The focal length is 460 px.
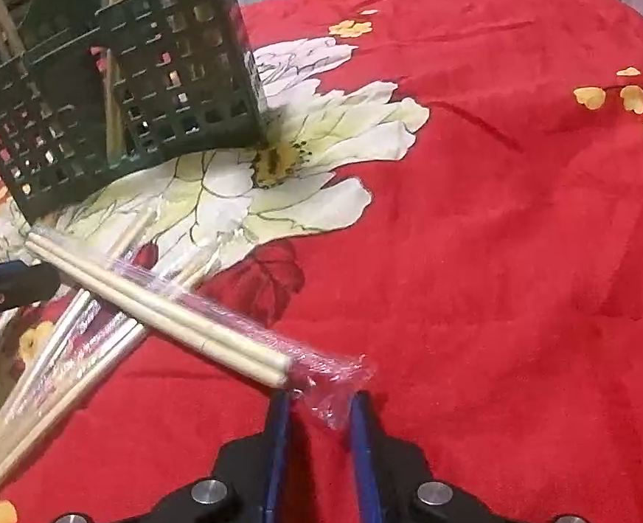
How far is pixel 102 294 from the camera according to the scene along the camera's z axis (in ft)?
0.58

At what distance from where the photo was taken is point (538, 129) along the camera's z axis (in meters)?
0.19

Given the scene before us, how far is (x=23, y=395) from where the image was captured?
15.2cm

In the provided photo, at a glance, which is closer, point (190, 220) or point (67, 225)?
point (190, 220)

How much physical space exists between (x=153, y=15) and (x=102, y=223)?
0.373 ft

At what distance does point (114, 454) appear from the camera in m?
0.13

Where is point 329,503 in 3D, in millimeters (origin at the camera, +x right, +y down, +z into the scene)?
(2, 60, 102)

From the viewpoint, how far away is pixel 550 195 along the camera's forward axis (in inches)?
6.26

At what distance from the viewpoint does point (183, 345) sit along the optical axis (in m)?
0.15

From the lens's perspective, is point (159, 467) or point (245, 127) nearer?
point (159, 467)

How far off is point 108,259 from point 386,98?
168 mm

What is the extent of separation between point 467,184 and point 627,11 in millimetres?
307

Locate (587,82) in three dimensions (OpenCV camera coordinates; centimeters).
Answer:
(14.1, -9.8, 19.8)

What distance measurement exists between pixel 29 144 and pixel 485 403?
270 millimetres

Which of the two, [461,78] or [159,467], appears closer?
[159,467]

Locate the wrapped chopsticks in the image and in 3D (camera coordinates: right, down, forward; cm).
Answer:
(176, 310), at (-5.2, 1.7, 15.6)

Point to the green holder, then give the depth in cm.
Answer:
(116,97), 21.6 cm

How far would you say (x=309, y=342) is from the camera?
0.14m

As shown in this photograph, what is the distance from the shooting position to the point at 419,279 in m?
0.15
